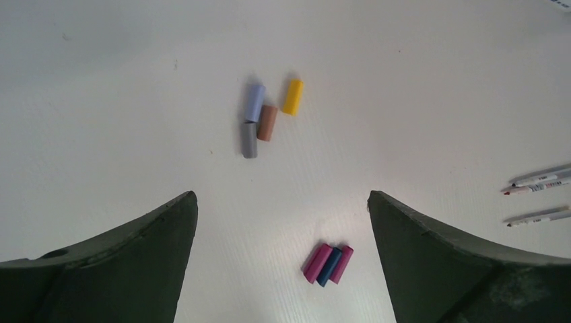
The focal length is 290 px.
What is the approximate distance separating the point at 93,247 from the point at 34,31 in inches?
7.68

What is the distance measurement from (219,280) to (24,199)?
0.538 feet

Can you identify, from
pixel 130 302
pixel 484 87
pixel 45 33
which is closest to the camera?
pixel 130 302

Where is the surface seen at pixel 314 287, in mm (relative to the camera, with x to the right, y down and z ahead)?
(29, 133, 306)

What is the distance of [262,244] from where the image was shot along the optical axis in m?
0.277

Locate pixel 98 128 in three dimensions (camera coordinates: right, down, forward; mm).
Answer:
(-140, -26, 214)

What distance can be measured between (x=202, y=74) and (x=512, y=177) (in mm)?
396

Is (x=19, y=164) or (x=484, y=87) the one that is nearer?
(x=19, y=164)

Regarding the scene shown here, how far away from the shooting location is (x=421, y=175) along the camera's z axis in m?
0.322

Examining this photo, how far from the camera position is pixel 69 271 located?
0.061 meters

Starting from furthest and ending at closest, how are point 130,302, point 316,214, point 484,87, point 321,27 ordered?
point 484,87 > point 316,214 > point 321,27 > point 130,302

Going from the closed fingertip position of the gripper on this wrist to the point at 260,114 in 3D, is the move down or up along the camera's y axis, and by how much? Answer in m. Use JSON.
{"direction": "up", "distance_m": 0.059}

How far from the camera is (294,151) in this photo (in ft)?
0.878

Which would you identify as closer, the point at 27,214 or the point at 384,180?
the point at 27,214

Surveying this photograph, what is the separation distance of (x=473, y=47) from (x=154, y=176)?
0.344 metres

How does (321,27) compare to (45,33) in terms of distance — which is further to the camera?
(321,27)

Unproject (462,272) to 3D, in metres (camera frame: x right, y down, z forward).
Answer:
(0.043, 0.027, 0.071)

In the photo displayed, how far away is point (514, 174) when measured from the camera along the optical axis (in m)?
0.370

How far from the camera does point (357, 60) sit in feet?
0.882

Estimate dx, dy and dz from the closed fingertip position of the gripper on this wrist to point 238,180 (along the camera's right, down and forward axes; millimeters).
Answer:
(-42, -2, 107)

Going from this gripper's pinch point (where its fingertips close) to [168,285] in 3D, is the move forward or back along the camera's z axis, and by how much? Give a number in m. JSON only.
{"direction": "back", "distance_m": 0.040}

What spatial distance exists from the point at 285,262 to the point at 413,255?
207 millimetres

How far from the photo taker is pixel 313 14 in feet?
0.810

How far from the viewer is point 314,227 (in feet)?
0.955

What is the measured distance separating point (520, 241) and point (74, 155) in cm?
53.7

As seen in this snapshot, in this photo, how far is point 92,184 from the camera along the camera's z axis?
8.66 inches

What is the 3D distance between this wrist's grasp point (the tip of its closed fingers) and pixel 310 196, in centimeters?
13.6
